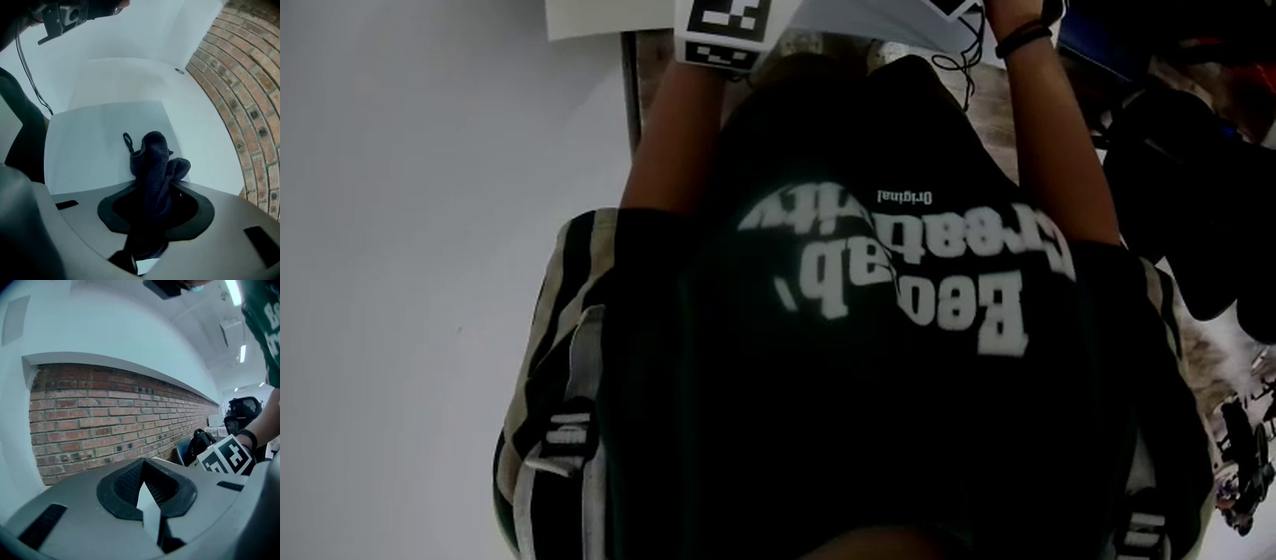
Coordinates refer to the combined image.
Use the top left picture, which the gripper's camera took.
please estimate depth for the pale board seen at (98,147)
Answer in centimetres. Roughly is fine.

Approximately 12 centimetres.

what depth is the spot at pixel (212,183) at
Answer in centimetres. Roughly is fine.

Approximately 17 centimetres.

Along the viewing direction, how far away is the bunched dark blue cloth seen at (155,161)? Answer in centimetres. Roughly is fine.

Approximately 9 centimetres.

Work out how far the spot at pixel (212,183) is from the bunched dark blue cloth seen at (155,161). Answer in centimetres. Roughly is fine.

Approximately 23 centimetres.

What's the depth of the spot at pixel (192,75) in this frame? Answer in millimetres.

Approximately 382 millimetres.

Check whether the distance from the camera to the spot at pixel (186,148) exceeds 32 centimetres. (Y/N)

N.

